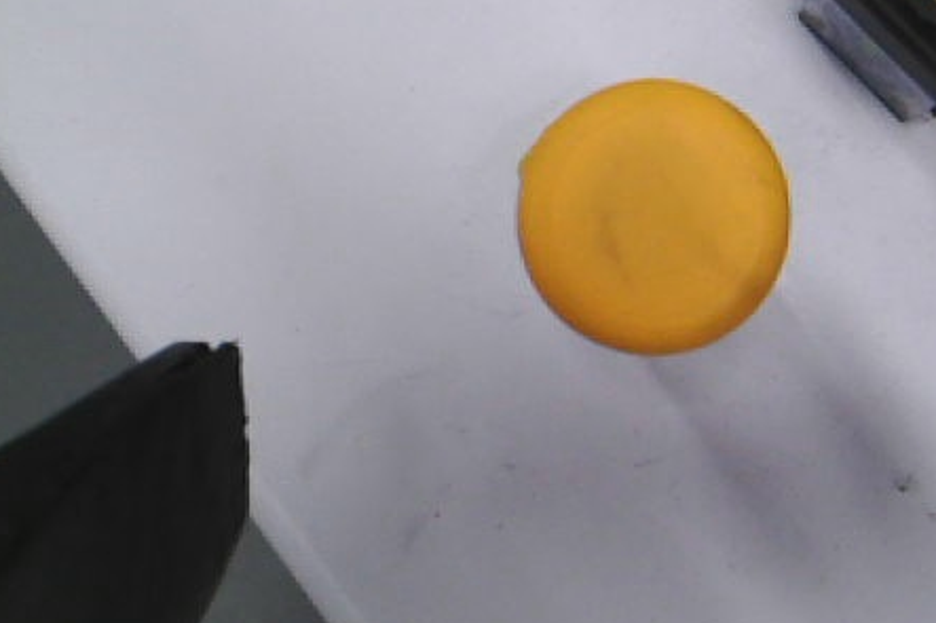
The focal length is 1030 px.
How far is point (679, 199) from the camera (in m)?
0.141
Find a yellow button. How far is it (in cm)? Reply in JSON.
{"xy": [651, 197], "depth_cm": 14.1}
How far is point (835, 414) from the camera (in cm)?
20.9
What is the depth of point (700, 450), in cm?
20.8
